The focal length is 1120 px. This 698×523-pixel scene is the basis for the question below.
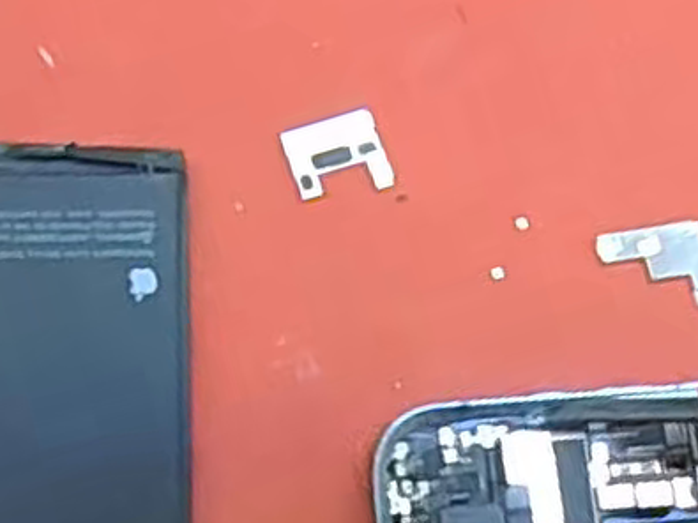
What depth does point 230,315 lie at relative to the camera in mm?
194

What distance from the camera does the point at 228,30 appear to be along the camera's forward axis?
0.209 meters

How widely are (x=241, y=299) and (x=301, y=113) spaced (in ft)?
0.120

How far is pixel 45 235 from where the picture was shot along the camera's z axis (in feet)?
0.621

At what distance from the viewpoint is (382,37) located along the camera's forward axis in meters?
0.211

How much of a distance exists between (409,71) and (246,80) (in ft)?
0.099

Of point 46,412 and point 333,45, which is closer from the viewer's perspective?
point 46,412

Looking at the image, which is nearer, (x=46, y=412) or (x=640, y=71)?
(x=46, y=412)

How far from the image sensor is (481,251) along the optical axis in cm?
20.3

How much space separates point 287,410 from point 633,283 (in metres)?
0.066

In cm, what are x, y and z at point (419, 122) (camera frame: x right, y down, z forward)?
(1.3, -2.5, 20.8)

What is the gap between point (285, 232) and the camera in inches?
7.85

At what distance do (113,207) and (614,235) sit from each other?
0.089m

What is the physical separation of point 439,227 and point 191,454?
0.060m

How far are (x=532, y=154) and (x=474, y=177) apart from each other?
1.2 centimetres

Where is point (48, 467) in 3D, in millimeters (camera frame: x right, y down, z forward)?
(-50, 34, 182)

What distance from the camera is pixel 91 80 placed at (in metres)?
0.203

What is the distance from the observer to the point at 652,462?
190 millimetres

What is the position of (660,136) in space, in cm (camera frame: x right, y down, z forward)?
(5.7, -2.3, 21.4)

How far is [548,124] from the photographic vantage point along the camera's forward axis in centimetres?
21.1

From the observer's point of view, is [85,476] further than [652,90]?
No
